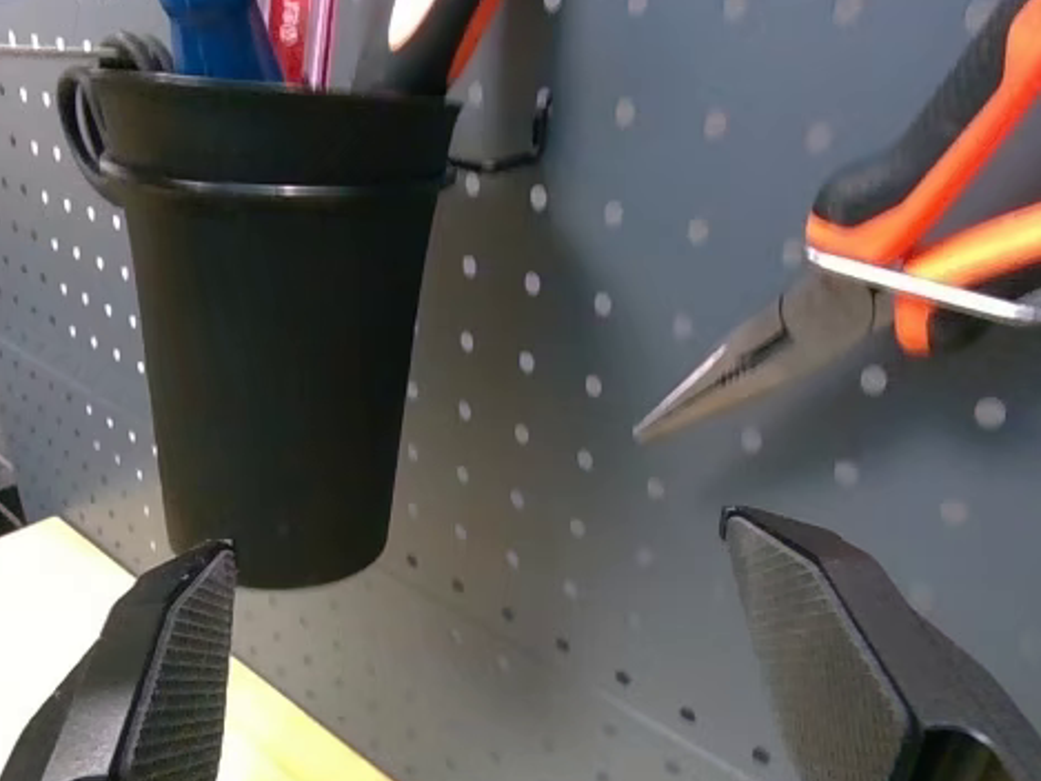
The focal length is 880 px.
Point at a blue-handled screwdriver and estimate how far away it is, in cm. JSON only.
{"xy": [220, 16], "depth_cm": 19.4}
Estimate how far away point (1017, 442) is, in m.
0.183
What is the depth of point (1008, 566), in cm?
19.0
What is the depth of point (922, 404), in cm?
19.5
